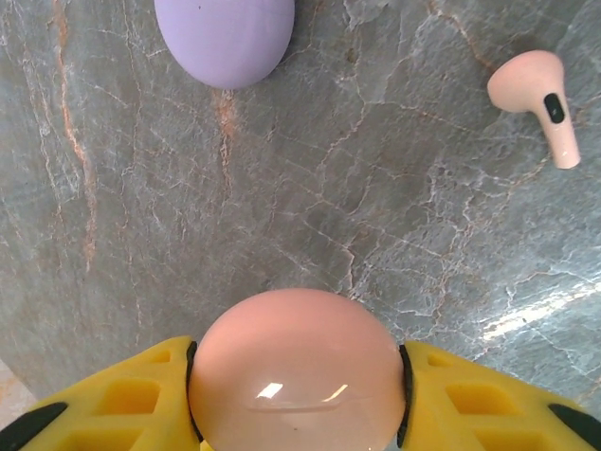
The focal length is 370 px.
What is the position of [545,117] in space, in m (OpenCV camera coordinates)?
(0.060, -0.026, 0.089)

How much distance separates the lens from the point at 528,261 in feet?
0.385

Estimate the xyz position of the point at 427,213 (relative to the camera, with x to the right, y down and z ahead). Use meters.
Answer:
(0.044, -0.004, 0.127)

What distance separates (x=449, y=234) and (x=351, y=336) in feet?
0.227

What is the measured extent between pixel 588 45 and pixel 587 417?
8.5 centimetres

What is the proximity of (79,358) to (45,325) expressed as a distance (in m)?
0.046

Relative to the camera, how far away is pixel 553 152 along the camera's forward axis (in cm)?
9.6

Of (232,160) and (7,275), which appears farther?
(7,275)

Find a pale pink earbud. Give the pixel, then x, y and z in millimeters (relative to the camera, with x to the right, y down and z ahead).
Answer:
[538,93], at (57, -32, 87)

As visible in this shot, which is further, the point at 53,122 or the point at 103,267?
the point at 103,267

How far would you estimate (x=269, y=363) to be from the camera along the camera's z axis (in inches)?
2.82

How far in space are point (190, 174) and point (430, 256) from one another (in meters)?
0.113

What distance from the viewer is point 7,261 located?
336 mm

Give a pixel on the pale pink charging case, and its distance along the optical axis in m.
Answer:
(297, 363), 0.071 m

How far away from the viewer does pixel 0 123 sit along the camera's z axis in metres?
0.238

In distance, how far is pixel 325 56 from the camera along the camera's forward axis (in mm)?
121

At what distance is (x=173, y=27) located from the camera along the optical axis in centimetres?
12.1

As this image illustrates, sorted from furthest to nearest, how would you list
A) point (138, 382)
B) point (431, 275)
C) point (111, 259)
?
point (111, 259), point (431, 275), point (138, 382)

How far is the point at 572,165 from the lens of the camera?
9.6 centimetres
